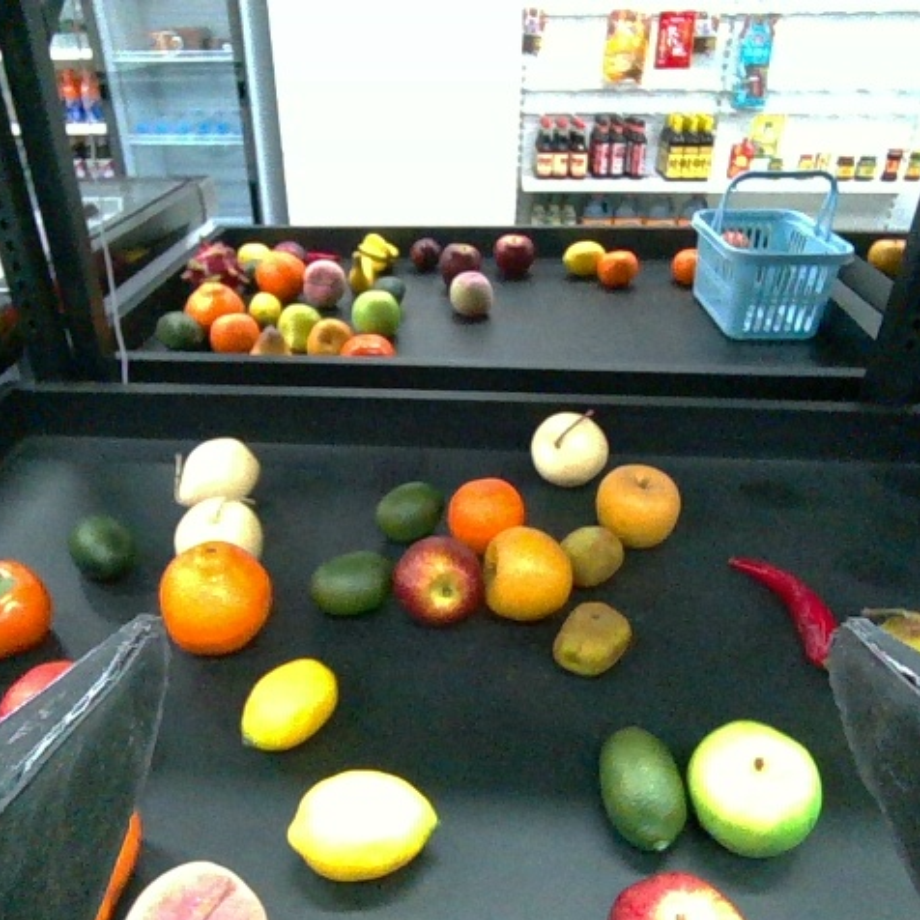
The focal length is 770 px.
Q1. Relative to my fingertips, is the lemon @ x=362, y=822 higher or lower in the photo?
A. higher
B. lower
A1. B.

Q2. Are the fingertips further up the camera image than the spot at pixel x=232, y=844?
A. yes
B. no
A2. A.

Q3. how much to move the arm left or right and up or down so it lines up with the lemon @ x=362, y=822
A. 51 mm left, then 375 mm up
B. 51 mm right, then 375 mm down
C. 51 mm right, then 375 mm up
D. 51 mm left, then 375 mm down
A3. D.

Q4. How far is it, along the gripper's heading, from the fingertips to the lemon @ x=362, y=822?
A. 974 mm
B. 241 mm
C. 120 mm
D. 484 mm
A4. B.

